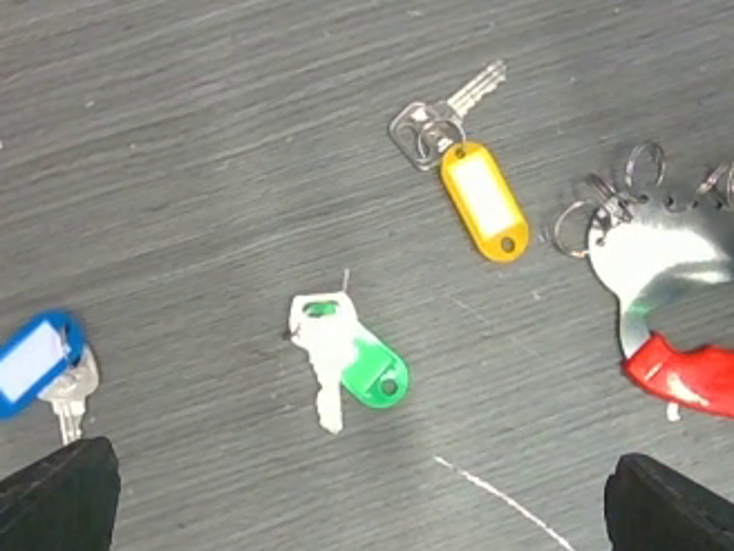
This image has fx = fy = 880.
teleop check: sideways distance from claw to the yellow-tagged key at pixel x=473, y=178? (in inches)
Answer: 1.6 right
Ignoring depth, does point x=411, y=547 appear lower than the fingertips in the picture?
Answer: yes
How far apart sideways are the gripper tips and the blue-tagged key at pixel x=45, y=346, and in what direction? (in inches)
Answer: 4.6 left
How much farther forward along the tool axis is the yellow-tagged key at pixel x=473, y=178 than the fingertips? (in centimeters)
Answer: 18.3
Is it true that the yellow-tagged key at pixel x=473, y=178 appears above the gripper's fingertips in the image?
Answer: yes
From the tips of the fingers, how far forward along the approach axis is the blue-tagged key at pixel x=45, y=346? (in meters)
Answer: 0.125
